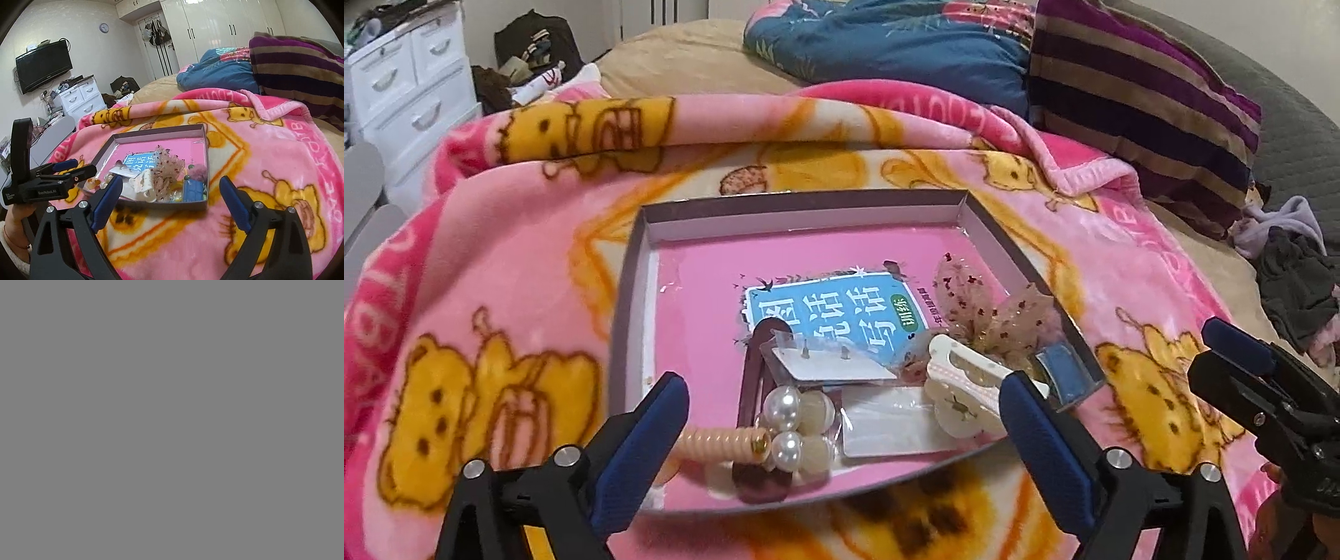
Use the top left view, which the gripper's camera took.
What's the camera depth reading for the blue printed label seen at (140,164) (meters)? Answer in JSON.
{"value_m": 0.327}

Does the blue box seen at (192,191) have a width larger than 0.07 m? Answer in JSON.
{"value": false}

In terms of depth, which comes first from the camera: the blue quilt seen at (215,71) or the blue box seen at (192,191)? Answer in JSON.
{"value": "blue box"}

For this image, determine the depth of the pink bear-print blanket seen at (268,150). [meters] Answer in JSON.
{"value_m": 0.250}

distance from the blue quilt seen at (215,71) to the blue printed label seen at (140,164) (meters)? Answer in JSON.
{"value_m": 0.496}

